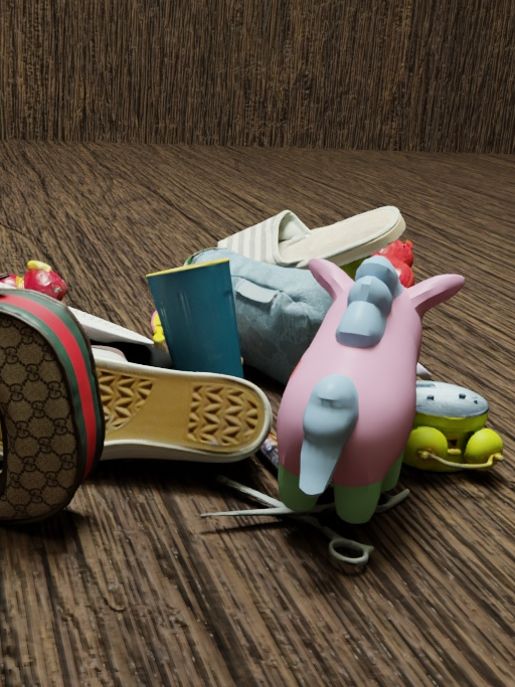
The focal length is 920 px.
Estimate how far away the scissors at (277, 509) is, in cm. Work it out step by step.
Edge pixels: (217, 481), (410, 494)
Actual size across the line of sight: about 13.8 cm
Size in pixels = sqrt((410 - 217)^2 + (494 - 481)^2) = 193 px
Depth = focal length * actual size / size in pixels = 920 * 13.8 / 193 = 65.8 cm
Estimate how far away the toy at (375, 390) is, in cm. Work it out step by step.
Edge pixels: (395, 269), (338, 516)
Actual size across the line of sight: about 18.1 cm
Size in pixels = sqrt((395 - 338)^2 + (516 - 269)^2) = 253 px
Depth = focal length * actual size / size in pixels = 920 * 18.1 / 253 = 65.8 cm
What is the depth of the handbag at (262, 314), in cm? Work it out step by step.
Edge pixels: (186, 262), (318, 329)
Actual size across the line of sight: about 14.9 cm
Size in pixels = sqrt((318 - 186)^2 + (329 - 262)^2) = 148 px
Depth = focal length * actual size / size in pixels = 920 * 14.9 / 148 = 92.6 cm
